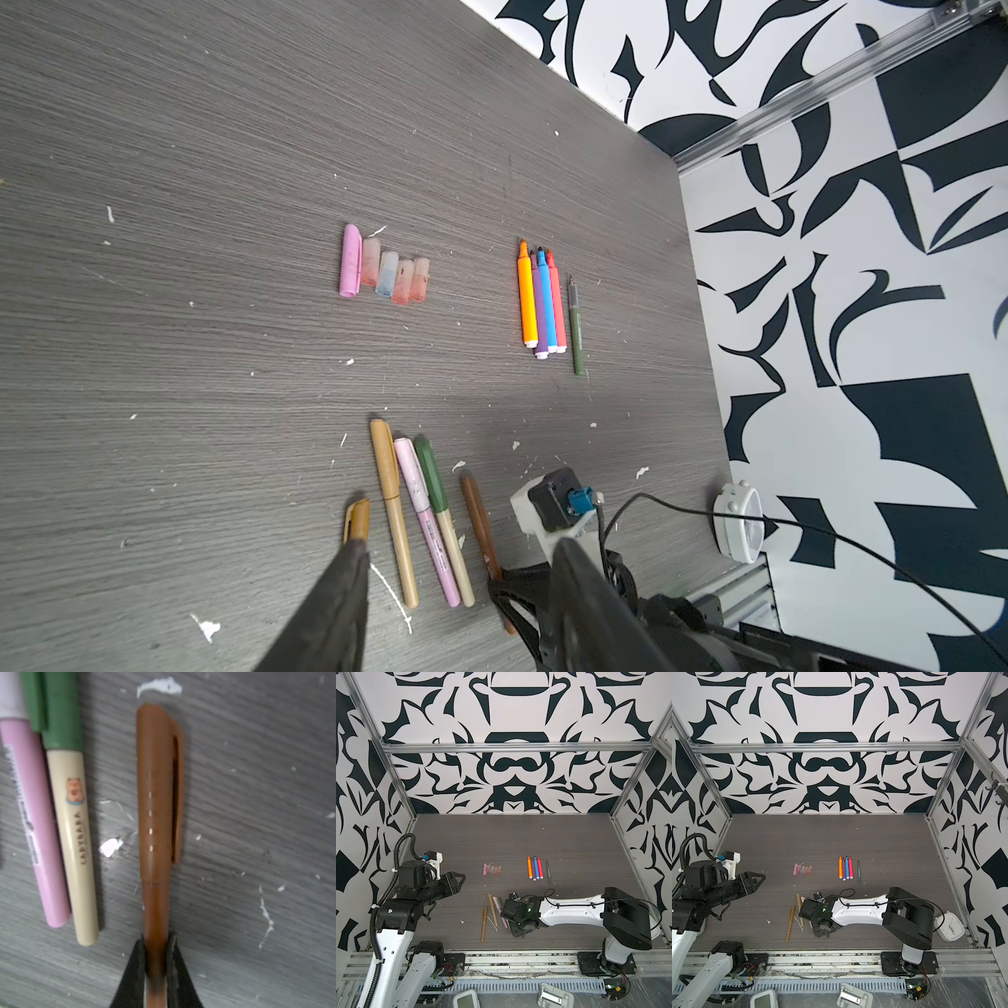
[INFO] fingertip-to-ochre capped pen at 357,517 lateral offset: left by 7 centimetres
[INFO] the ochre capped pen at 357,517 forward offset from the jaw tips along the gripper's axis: 15 centimetres
